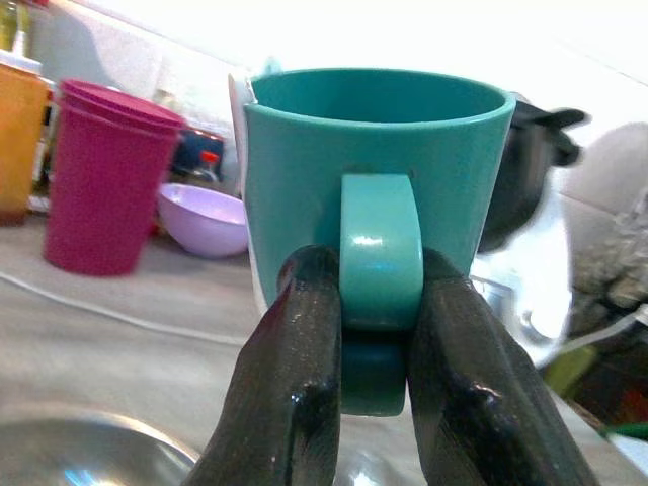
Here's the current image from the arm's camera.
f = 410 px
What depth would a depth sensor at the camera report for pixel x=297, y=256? 81 mm
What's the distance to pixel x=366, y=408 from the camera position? 82 mm
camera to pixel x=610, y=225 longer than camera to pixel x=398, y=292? yes
